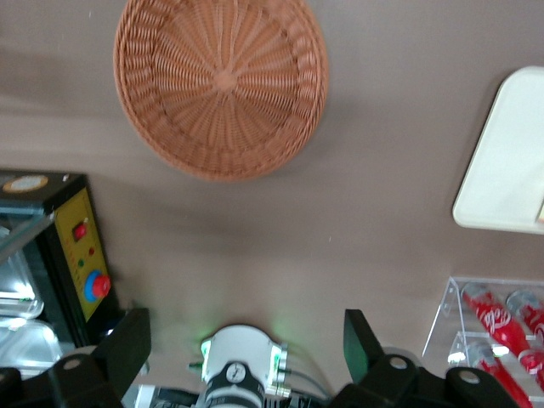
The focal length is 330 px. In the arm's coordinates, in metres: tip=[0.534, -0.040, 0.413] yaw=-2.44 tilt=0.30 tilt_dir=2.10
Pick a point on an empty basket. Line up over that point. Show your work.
Empty basket: pixel (223, 84)
Going straight down, the gripper lands at: (277, 130)
Offset right in the image ≈ -0.083 m
Offset up in the image ≈ 0.068 m
Image right, in the arm's axes = (cos(yaw), sin(yaw)) = (cos(-2.44), sin(-2.44)) = (-0.764, -0.645)
Image up, in the arm's axes = (-sin(yaw), cos(yaw)) = (0.645, -0.764)
Move = offset right × image right + offset up × image up = -0.083 × (-0.764, -0.645) + 0.068 × (0.645, -0.764) = (0.107, 0.002) m
Goal = tip + move = (0.534, -0.040) + (0.107, 0.002) = (0.641, -0.038) m
Distance to move = √(0.107² + 0.002²) = 0.107 m
Already lined up (within 0.02 m)? 0.107 ≥ 0.02, so no
